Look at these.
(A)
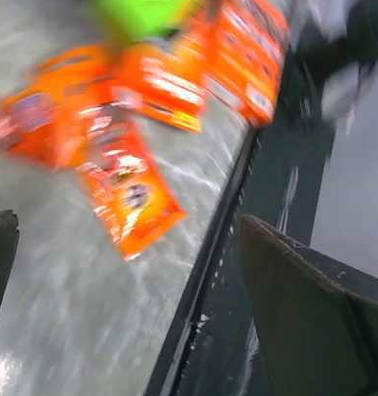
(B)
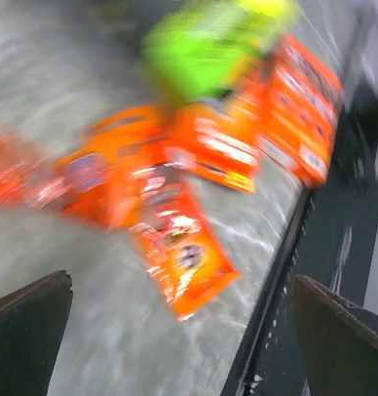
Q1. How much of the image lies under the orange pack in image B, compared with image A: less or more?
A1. less

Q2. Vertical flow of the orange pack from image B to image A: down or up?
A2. up

